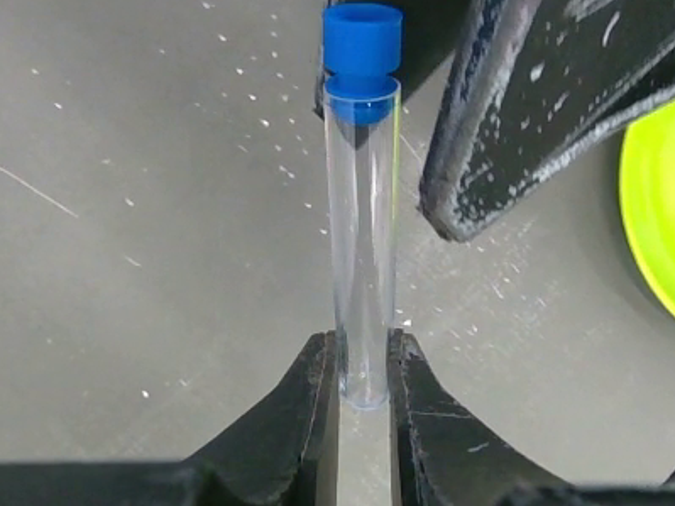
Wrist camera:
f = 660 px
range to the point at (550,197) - 0.284 metres.
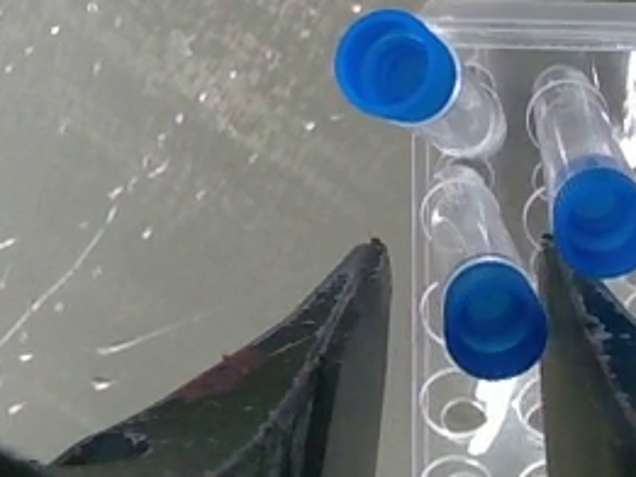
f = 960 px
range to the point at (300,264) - 0.219 metres.
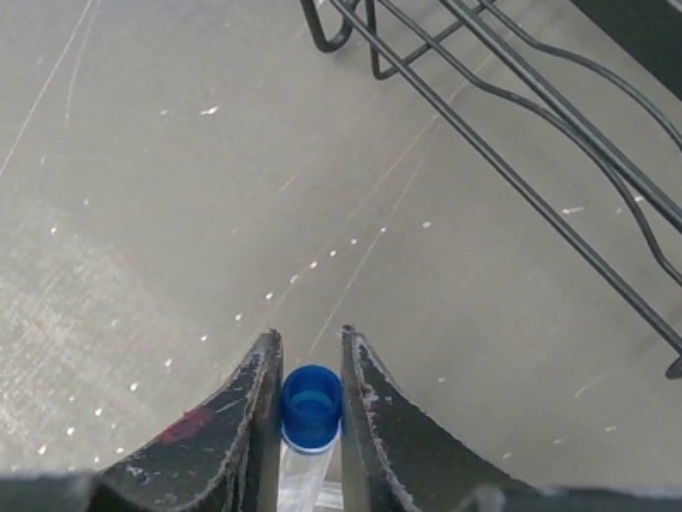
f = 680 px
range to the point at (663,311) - 0.232 metres.
